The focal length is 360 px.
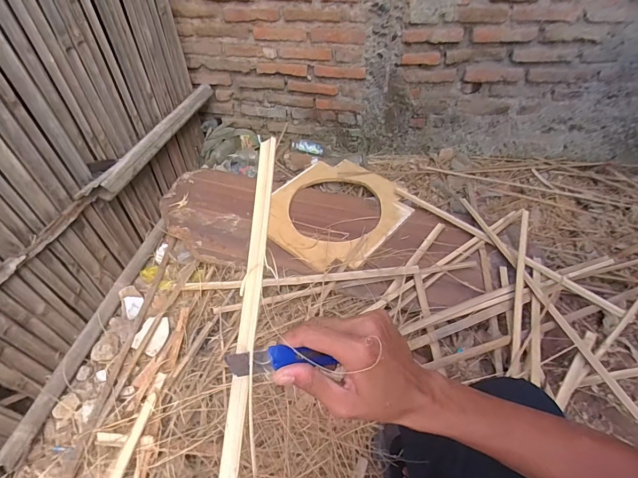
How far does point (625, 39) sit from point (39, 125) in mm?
1739

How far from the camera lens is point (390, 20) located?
1.262 m

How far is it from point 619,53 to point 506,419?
1468 millimetres

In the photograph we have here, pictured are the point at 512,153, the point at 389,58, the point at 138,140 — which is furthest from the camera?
the point at 512,153

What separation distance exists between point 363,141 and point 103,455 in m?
1.371

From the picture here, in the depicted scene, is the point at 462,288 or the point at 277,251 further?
the point at 277,251

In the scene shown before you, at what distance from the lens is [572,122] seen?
1436mm

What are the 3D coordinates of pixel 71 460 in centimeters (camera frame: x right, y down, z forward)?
(-54.3, 48.6, 79.1)

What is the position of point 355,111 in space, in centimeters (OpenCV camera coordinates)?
(15.0, -52.4, 149.6)

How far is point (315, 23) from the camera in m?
1.316

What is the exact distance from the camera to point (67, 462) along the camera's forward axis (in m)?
0.795

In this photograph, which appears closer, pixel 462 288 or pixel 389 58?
pixel 462 288

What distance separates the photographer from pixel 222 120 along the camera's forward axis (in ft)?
5.412

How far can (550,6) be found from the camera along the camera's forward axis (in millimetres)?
1179

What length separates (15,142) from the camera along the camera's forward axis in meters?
0.805

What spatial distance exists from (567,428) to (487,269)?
32.27 inches

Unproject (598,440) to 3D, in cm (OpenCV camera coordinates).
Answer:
(24.8, 18.0, 32.8)

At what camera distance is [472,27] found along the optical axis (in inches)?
49.97

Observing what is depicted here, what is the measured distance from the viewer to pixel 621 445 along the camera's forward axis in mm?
331

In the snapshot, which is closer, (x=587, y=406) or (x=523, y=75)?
(x=587, y=406)

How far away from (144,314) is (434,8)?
1.349 meters

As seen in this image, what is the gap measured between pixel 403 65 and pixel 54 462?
5.138ft

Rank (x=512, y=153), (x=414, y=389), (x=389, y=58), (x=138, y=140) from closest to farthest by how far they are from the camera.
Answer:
(x=414, y=389)
(x=138, y=140)
(x=389, y=58)
(x=512, y=153)
